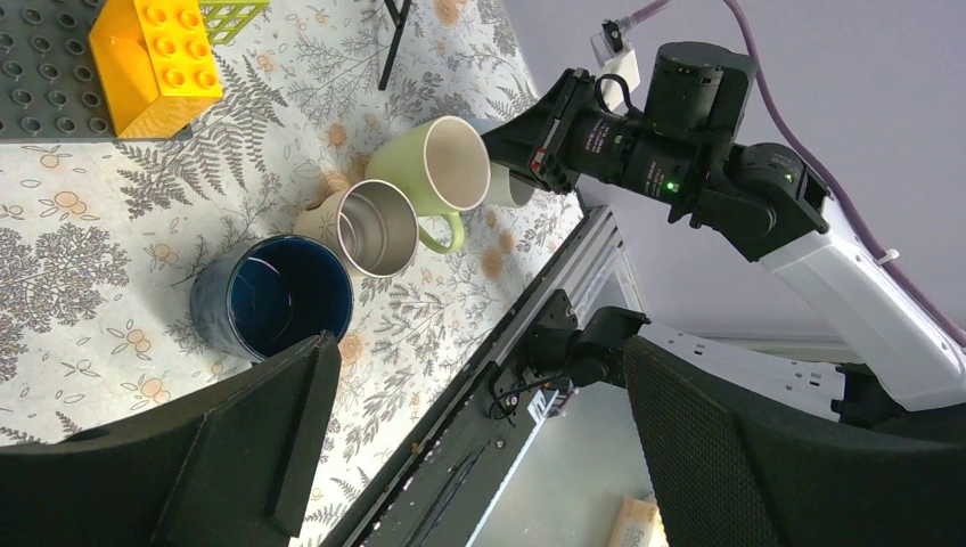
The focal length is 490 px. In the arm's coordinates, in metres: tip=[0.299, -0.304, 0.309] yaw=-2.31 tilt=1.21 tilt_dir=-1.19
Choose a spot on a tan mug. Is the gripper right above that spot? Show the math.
Tan mug: pixel (363, 225)
Spot straight below the gripper: (171, 340)
Gap right in the picture ≈ 0.139 m
Gap up in the picture ≈ 0.104 m
Picture right, in the arm's axes = (cos(yaw), sin(yaw)) = (cos(-2.31), sin(-2.31)) = (-0.674, -0.739)
Picture up, in the arm's axes = (-sin(yaw), cos(yaw)) = (0.739, -0.674)
Move = gap right × picture right + gap up × picture up = 0.139 × (-0.674, -0.739) + 0.104 × (0.739, -0.674) = (-0.017, -0.173) m
Goal = tip + move = (0.299, -0.304) + (-0.017, -0.173) = (0.282, -0.477) m
Distance to move = √((-0.017)² + (-0.173)²) = 0.174 m
Lined up (within 0.02 m)? 0.174 ≥ 0.02, so no
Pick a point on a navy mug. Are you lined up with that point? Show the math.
Navy mug: pixel (272, 290)
Spot straight below the gripper: (171, 340)
Gap right in the picture ≈ 0.068 m
Gap up in the picture ≈ 0.041 m
Picture right, in the arm's axes = (cos(yaw), sin(yaw)) = (cos(-2.31), sin(-2.31)) = (-0.674, -0.739)
Picture up, in the arm's axes = (-sin(yaw), cos(yaw)) = (0.739, -0.674)
Move = gap right × picture right + gap up × picture up = 0.068 × (-0.674, -0.739) + 0.041 × (0.739, -0.674) = (-0.016, -0.078) m
Goal = tip + move = (0.299, -0.304) + (-0.016, -0.078) = (0.283, -0.382) m
Distance to move = √((-0.016)² + (-0.078)²) = 0.080 m
Lined up (within 0.02 m)? 0.080 ≥ 0.02, so no
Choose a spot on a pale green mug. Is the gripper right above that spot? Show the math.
Pale green mug: pixel (453, 164)
Spot straight below the gripper: (171, 340)
Gap right in the picture ≈ 0.199 m
Gap up in the picture ≈ 0.164 m
Picture right, in the arm's axes = (cos(yaw), sin(yaw)) = (cos(-2.31), sin(-2.31)) = (-0.674, -0.739)
Picture up, in the arm's axes = (-sin(yaw), cos(yaw)) = (0.739, -0.674)
Move = gap right × picture right + gap up × picture up = 0.199 × (-0.674, -0.739) + 0.164 × (0.739, -0.674) = (-0.013, -0.258) m
Goal = tip + move = (0.299, -0.304) + (-0.013, -0.258) = (0.286, -0.562) m
Distance to move = √((-0.013)² + (-0.258)²) = 0.258 m
Lined up (within 0.02 m)? 0.258 ≥ 0.02, so no
